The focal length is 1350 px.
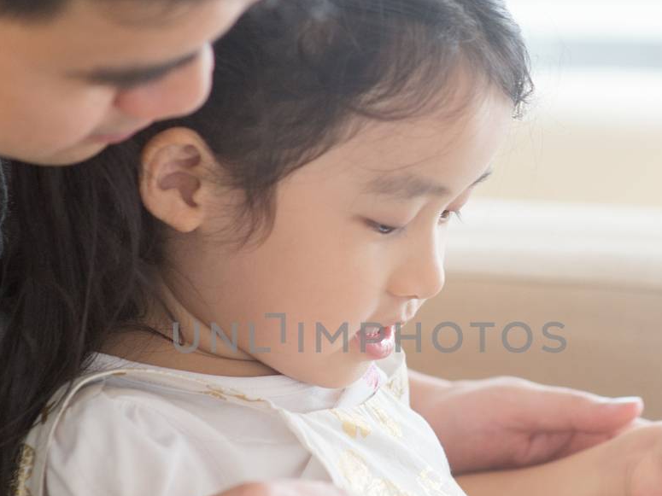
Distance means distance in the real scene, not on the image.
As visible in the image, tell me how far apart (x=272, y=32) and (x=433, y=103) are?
0.34ft

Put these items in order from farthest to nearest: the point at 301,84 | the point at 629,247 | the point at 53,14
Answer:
1. the point at 629,247
2. the point at 301,84
3. the point at 53,14

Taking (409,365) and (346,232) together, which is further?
(409,365)

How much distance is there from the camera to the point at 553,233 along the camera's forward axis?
1274 mm

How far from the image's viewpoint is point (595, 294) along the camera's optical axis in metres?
1.16

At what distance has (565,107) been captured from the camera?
1.85 meters

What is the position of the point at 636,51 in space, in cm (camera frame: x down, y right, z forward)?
(-44, 68, 302)

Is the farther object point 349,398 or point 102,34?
point 349,398

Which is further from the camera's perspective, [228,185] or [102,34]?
[228,185]

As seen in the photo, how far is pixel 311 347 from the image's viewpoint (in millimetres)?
851

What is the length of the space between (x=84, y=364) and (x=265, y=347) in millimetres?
115

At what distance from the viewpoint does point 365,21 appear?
81 centimetres

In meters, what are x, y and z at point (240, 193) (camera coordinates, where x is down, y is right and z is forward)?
(-0.03, -0.06, 0.83)

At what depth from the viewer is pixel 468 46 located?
0.83 m

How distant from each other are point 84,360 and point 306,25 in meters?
0.24

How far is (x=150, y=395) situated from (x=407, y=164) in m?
0.21

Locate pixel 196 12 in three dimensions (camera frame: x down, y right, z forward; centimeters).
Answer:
(-10, -6, 59)

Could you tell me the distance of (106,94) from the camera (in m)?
0.62

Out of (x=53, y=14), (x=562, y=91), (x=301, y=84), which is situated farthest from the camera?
(x=562, y=91)

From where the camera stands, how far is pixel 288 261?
0.83 meters

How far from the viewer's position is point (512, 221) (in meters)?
1.32

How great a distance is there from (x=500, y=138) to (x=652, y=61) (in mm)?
2257

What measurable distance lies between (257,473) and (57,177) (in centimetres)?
21
